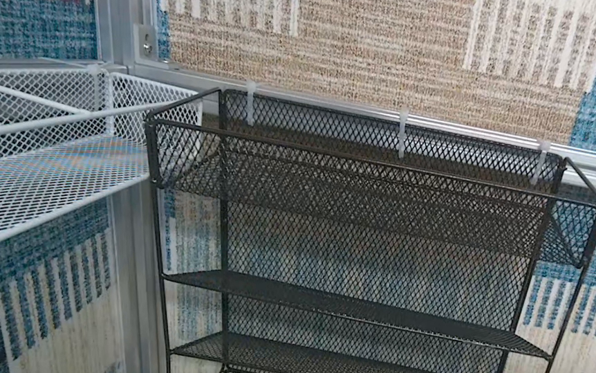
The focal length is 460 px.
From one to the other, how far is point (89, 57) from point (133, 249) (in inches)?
6.84

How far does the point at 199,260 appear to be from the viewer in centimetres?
55.2

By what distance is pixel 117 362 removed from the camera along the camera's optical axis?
567 millimetres

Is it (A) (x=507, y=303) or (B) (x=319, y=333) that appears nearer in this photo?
(A) (x=507, y=303)

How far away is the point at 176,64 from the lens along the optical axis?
503 mm

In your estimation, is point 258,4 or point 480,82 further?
point 258,4

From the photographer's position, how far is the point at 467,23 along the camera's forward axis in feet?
1.407

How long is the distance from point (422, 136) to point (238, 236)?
0.737 feet

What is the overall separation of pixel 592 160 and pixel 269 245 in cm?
33.8

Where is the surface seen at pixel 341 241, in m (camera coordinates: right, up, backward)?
(0.049, -0.057, -0.508)

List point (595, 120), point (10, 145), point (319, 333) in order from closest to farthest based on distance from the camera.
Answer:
point (10, 145) → point (595, 120) → point (319, 333)

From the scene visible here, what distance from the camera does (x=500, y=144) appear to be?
0.402 m

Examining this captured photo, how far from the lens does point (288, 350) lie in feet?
1.746

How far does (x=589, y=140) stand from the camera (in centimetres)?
42.2

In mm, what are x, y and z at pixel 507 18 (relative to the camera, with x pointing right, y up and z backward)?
(192, 145, -417)

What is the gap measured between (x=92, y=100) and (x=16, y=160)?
0.324 feet

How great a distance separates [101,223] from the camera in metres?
0.526

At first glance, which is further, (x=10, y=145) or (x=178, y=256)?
(x=178, y=256)

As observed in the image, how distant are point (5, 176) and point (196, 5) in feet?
0.786

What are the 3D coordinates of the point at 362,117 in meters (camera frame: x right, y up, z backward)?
(0.062, 0.057, -0.436)

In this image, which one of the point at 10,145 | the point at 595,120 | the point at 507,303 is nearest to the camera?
the point at 10,145

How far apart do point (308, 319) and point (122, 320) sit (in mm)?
199

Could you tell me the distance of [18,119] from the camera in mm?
374
